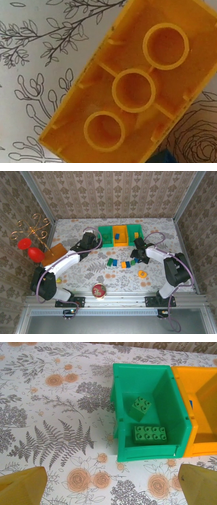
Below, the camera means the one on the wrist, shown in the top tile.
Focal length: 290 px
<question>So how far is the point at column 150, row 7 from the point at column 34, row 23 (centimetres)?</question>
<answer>5.0</answer>
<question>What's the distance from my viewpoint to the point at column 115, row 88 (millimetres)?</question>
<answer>87</answer>
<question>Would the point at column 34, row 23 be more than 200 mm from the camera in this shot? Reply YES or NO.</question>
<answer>NO</answer>
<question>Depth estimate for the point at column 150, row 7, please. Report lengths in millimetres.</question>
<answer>84</answer>
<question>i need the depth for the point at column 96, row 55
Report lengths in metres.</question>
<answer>0.086</answer>
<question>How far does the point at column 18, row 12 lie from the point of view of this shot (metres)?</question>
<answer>0.117</answer>
